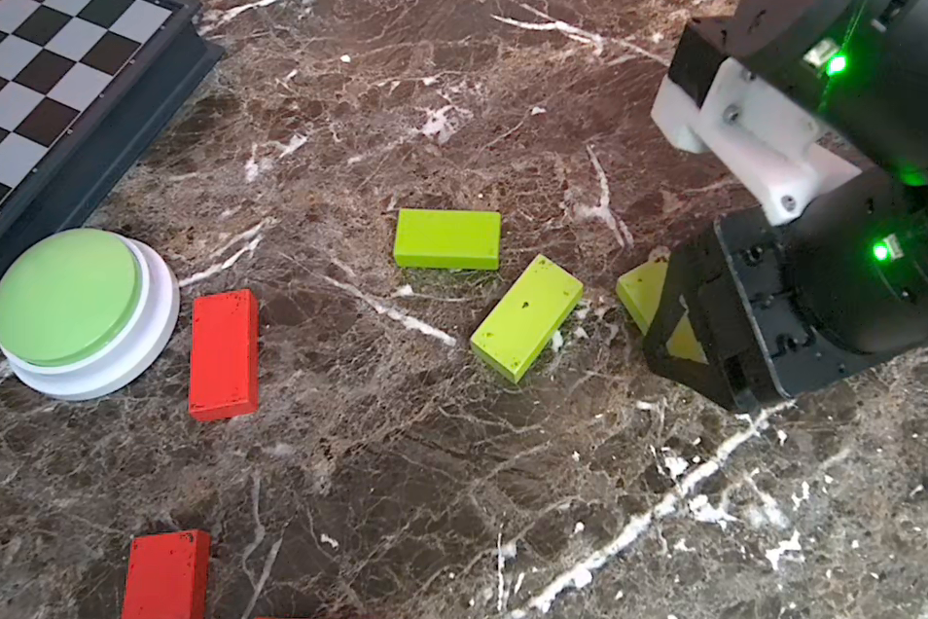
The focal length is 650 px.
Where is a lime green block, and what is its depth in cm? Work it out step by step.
Position in the image: (536, 306)
Opposite edges: (490, 366), (562, 269)
Size in the image = sqrt((562 - 490)**2 + (366 - 269)**2) = 121 px
True size ~ 6.2 cm
Depth = focal length * true size / size in the image = 650 * 6.2 / 121 = 33.3 cm
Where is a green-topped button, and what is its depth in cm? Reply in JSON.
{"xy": [69, 290], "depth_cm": 32.8}
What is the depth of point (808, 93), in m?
0.157
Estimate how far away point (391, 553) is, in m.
0.303
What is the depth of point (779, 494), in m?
0.310
